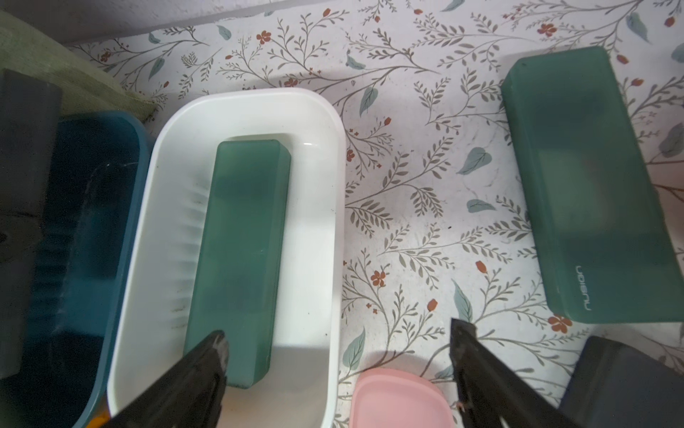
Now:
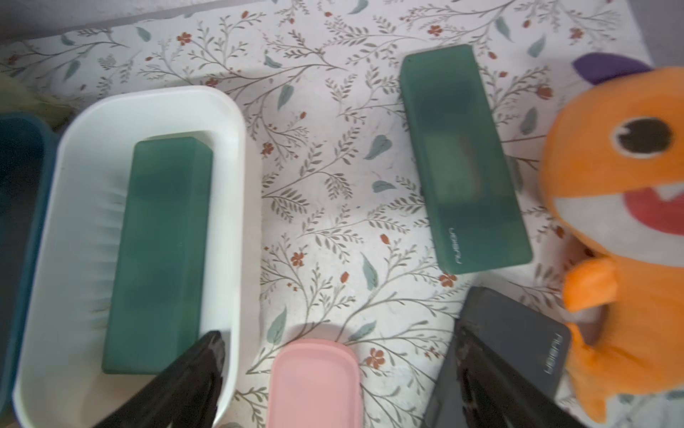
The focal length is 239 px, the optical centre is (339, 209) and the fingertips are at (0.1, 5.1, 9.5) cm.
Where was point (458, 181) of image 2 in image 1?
[581, 208]
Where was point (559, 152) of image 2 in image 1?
out of view
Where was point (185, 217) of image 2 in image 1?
[266, 222]
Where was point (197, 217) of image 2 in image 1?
[277, 223]
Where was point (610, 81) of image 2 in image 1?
out of view
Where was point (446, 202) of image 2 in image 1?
[569, 233]
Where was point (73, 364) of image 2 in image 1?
[156, 361]
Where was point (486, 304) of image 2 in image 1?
[628, 366]
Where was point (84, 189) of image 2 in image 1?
[172, 187]
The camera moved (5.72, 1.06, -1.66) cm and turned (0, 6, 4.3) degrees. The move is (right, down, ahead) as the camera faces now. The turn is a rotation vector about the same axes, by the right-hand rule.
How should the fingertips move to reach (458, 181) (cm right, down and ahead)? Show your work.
In image 1: (581, 208)
Lens distortion: small
Corrected for the turn = (581, 208) rotated by (0, -6, -4.3) degrees = (534, 192)
Parallax in x = 534 − 458 = 76 px
Pixels from centre = 534 − 339 = 195 px
Depth = (focal length × move right − pixels from centre × move ahead) / parallax = (239 × 5.72 − 195 × (-1.66)) / 76 = (1367.08 − (-323.7)) / 76 = 1690.78 / 76 = 22.2 cm
Right of the camera = (x − centre x) × depth / focal length = (458 − 339) × 22.2 / 239 = 11.1 cm
Down from the camera = (y − centre y) × depth / focal length = (181 − 209) × 22.2 / 239 = -2.6 cm
From the fingertips = (right, down, depth) − fingertips = (11.1, -2.6, 22.2) − (0.1, 5.1, 9.5) = (11.0, -7.7, 12.7) cm
Between the fingers? no
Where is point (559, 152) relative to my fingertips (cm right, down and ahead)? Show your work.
In image 1: out of view, so can't triangulate
Depth by eye ≈ 17.7 cm
Right of the camera ≈ 16.4 cm
Down from the camera ≈ -3.9 cm
From the fingertips = (right, down, depth) − fingertips = (16.4, -3.9, 17.7) − (0.1, 5.1, 9.5) = (16.3, -9.0, 8.2) cm
Between the fingers? no
